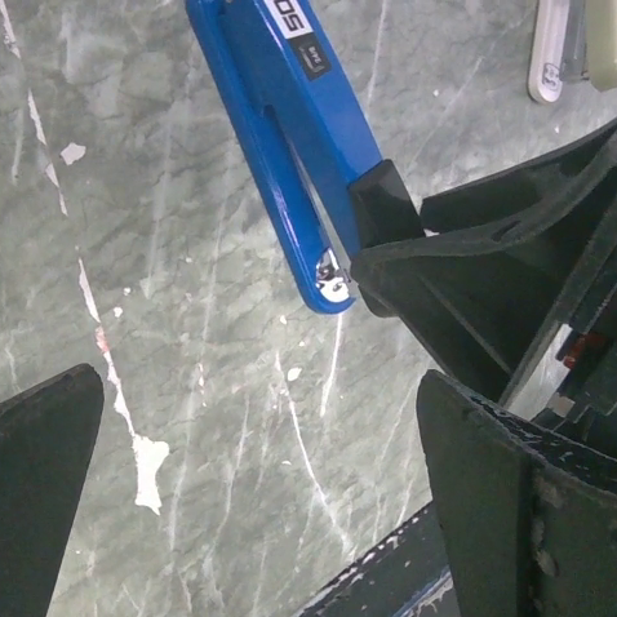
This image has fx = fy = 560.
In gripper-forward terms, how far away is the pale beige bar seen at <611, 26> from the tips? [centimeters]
24.7 cm
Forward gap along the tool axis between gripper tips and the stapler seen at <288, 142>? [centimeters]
11.2 cm
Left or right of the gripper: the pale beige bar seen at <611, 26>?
right
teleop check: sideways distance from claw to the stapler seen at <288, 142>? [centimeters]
right: 0.9 cm
